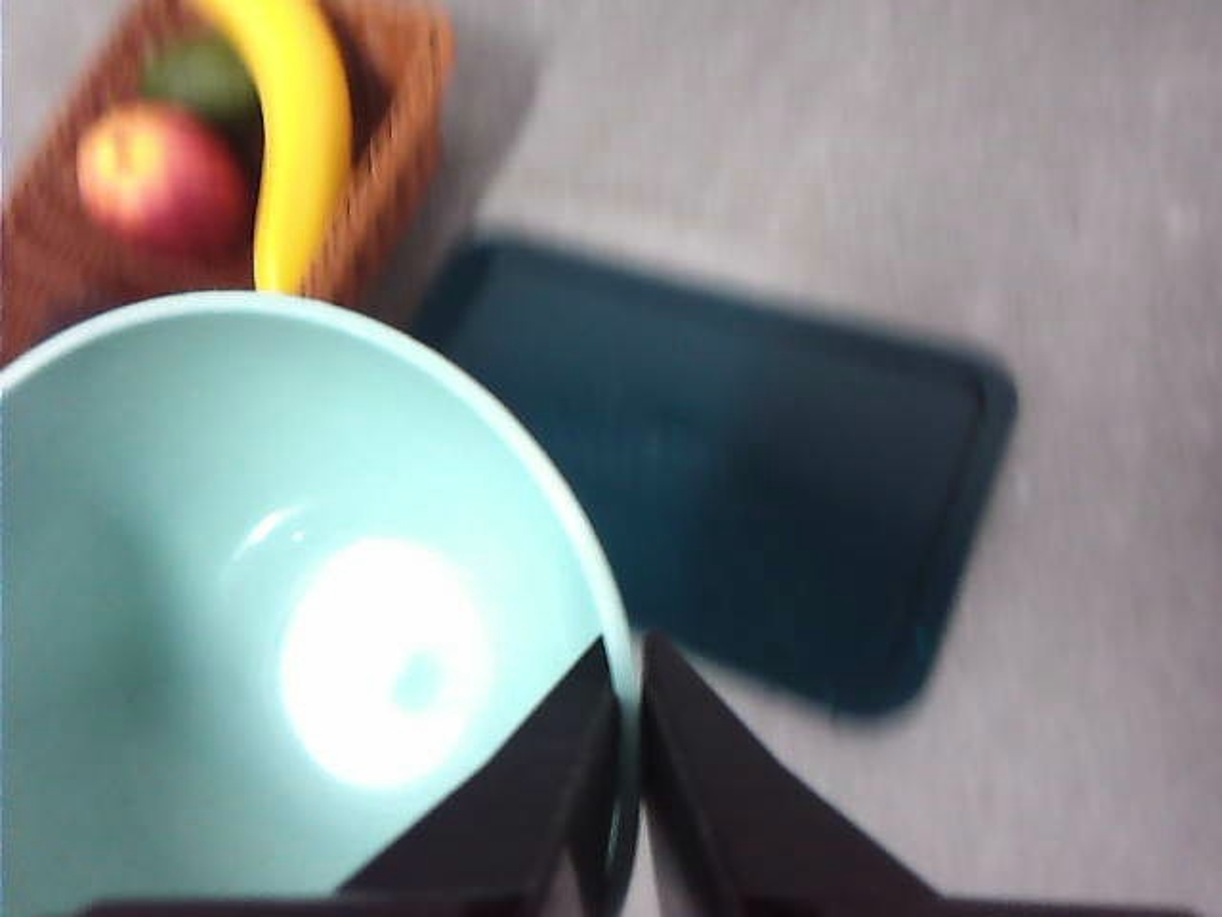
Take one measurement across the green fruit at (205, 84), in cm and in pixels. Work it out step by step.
Physical span ~ 3.9 cm
Edge pixels: (194, 112), (225, 40)
Span in pixels = sqrt((225 - 194)**2 + (112 - 40)**2) = 78 px
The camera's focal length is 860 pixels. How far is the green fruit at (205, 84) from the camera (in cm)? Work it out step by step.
Depth = focal length * physical span / span in pixels = 860 * 3.9 / 78 = 43.0 cm
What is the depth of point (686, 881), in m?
0.087
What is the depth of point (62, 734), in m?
0.148
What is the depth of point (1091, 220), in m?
0.370
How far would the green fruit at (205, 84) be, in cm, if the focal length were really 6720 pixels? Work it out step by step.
Depth = focal length * physical span / span in pixels = 6720 * 3.9 / 78 = 336.0 cm
